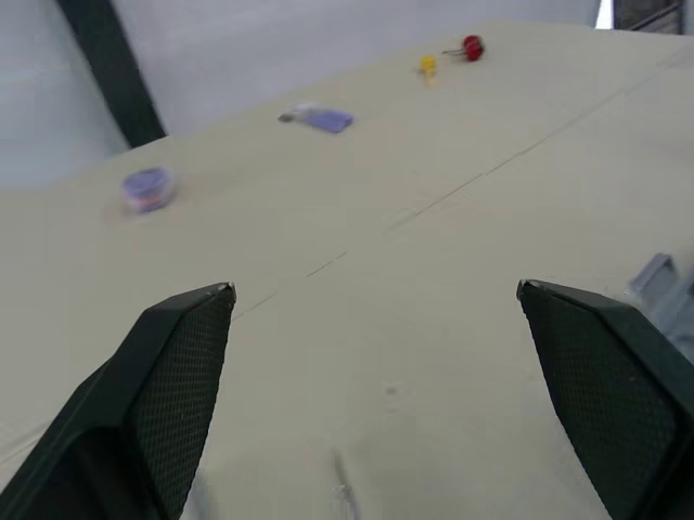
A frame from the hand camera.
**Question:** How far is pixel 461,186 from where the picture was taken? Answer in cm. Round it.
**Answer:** 41 centimetres

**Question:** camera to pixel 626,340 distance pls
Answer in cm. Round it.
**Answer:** 7 centimetres

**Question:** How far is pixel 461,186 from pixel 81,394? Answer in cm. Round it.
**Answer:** 39 centimetres

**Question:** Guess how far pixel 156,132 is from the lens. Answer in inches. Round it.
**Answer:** 28 inches

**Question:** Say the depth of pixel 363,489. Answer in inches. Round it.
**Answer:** 8 inches

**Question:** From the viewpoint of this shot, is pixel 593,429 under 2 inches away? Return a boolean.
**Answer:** false

